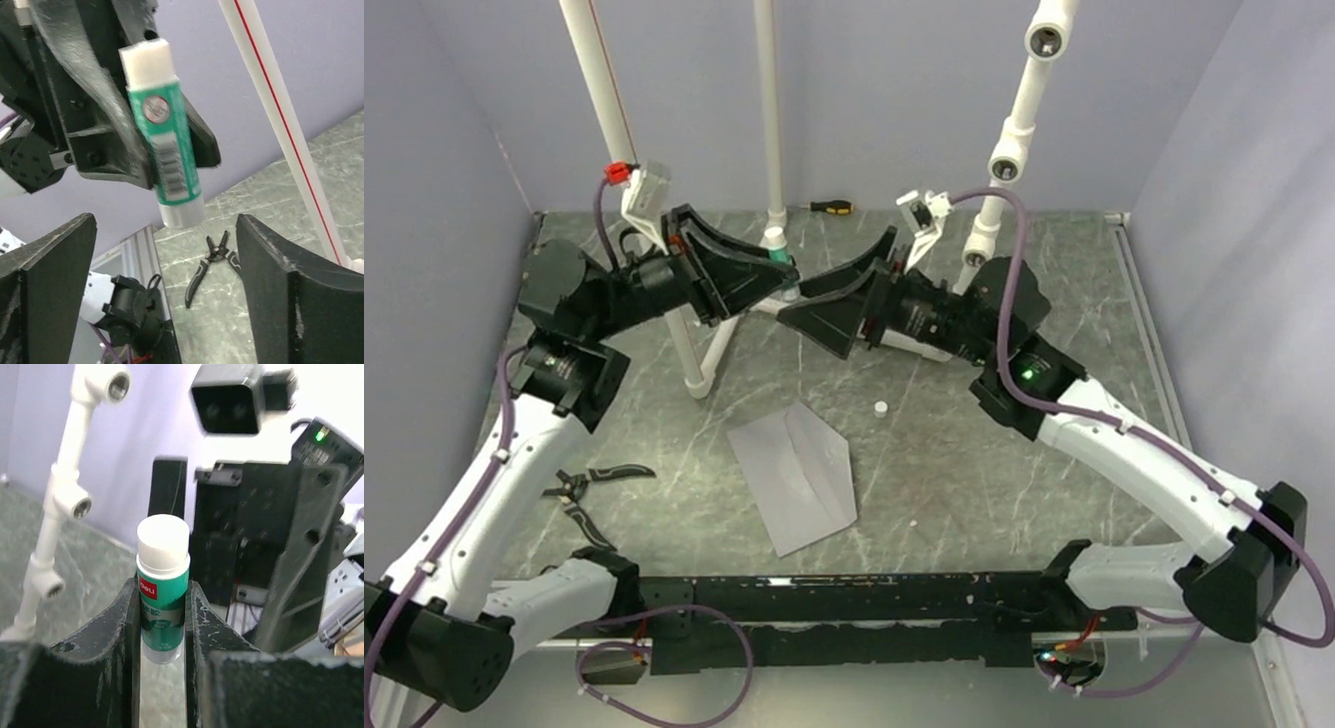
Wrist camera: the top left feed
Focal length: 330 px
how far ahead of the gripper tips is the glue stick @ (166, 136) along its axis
1.1 cm.
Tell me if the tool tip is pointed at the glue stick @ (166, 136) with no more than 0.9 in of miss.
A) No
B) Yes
A
